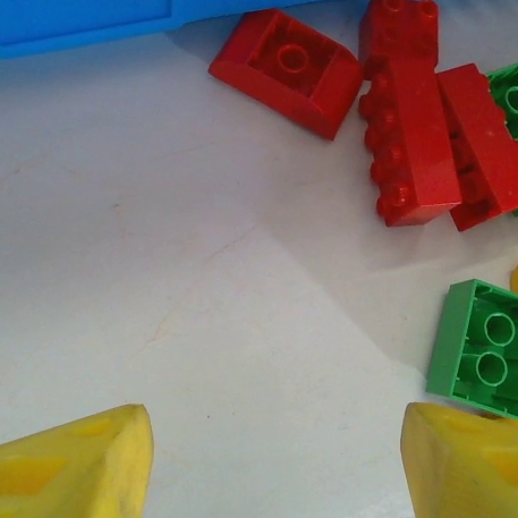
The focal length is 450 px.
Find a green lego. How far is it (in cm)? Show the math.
Pixel: (484, 353)
Endpoints: (473, 404), (500, 288)
Span in pixels = sqrt((500 - 473)**2 + (404 - 288)**2) = 119 px
Physical span ~ 4.7 cm
Depth = focal length * physical span / span in pixels = 450 * 4.7 / 119 = 17.8 cm
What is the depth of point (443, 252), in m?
0.200
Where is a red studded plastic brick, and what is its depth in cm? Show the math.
Pixel: (274, 58)
Endpoints: (232, 35), (352, 102)
Span in pixels = sqrt((352 - 232)**2 + (102 - 35)**2) = 137 px
Physical span ~ 5.8 cm
Depth = focal length * physical span / span in pixels = 450 * 5.8 / 137 = 19.1 cm
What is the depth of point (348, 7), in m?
0.217
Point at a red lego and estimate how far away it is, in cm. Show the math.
Pixel: (398, 28)
Endpoints: (359, 35), (438, 35)
Span in pixels = 438 - 359 = 79 px
Physical span ~ 3.5 cm
Depth = focal length * physical span / span in pixels = 450 * 3.5 / 79 = 19.9 cm
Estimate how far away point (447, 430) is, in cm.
7.7
